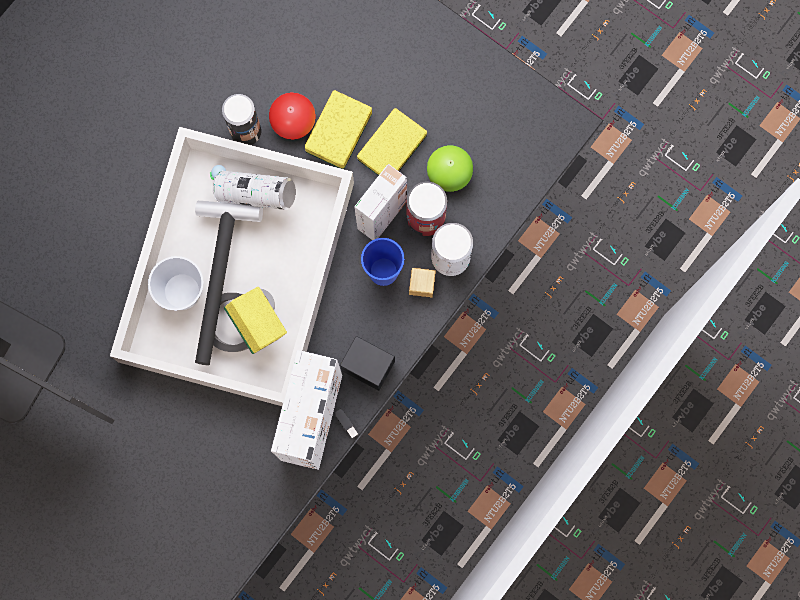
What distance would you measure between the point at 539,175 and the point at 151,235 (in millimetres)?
664

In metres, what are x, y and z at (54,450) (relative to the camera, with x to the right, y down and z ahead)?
(-0.573, 0.250, 2.608)

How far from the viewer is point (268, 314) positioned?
2563 millimetres

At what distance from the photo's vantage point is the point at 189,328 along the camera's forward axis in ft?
8.660

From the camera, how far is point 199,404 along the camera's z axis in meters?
2.620

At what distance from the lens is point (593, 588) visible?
11.475ft

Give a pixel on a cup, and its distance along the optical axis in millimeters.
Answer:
(382, 260), 2658 millimeters

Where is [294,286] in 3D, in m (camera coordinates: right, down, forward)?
(-0.178, -0.023, 2.651)

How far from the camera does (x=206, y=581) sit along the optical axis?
2569mm

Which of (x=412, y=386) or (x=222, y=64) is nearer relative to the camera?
(x=222, y=64)

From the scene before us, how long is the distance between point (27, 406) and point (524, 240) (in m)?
1.405

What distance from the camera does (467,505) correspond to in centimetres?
353.1

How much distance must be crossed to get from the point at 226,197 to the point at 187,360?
0.280 meters

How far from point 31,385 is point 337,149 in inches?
25.44

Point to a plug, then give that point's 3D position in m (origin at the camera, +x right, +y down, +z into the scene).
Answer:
[345,422], at (-0.090, 0.203, 2.602)

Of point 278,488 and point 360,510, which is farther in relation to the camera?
point 360,510

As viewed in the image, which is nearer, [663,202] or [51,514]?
[51,514]

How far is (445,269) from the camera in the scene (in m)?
2.605

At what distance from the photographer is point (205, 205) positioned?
262.4 centimetres
